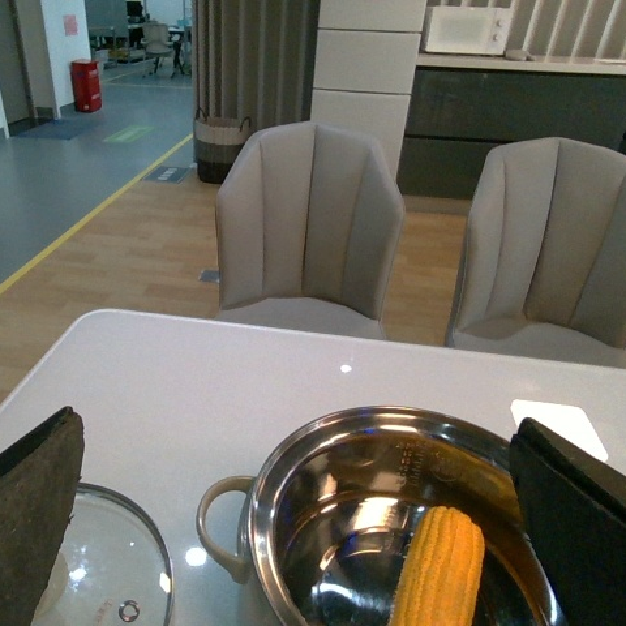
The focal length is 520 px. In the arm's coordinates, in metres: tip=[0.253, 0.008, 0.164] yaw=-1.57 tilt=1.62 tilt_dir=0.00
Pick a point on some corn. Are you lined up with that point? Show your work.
Corn: at (437, 590)
Going straight down, the gripper lands: below the picture
Offset right in the picture ≈ 0.105 m
Offset up in the picture ≈ 0.108 m
Picture right, in the arm's axes = (cos(yaw), sin(yaw)) = (cos(-1.57), sin(-1.57)) = (0.001, -1.000)
Picture up, in the arm's axes = (-sin(yaw), cos(yaw)) = (1.000, 0.001)
Move = offset right · picture right + offset up · picture up = 0.105 · (0.001, -1.000) + 0.108 · (1.000, 0.001) = (0.108, -0.105) m
Target = tip + move = (0.253, 0.008) + (0.108, -0.105) = (0.361, -0.097) m
Distance to move = √(0.108² + (-0.105)²) = 0.151 m
Lined up (within 0.02 m)? 0.151 ≥ 0.02, so no
